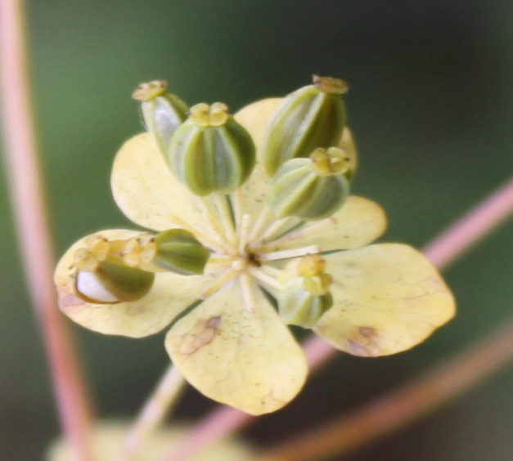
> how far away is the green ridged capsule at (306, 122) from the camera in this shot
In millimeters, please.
It's 39 mm away.
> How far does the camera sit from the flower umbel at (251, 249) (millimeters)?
Looks like 41 mm.
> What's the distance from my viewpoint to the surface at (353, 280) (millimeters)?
That's 41 mm.
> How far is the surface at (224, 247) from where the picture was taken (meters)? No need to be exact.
The depth is 0.04 m.
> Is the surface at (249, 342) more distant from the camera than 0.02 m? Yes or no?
yes
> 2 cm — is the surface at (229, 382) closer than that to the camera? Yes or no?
no
